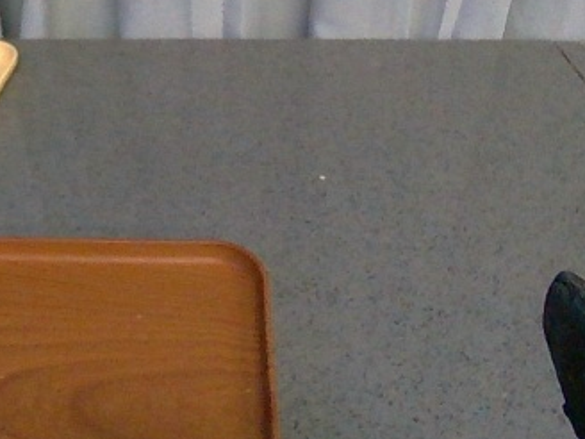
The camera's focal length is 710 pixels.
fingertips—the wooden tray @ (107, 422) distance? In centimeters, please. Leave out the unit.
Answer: 27.7
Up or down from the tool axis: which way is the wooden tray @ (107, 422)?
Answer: down
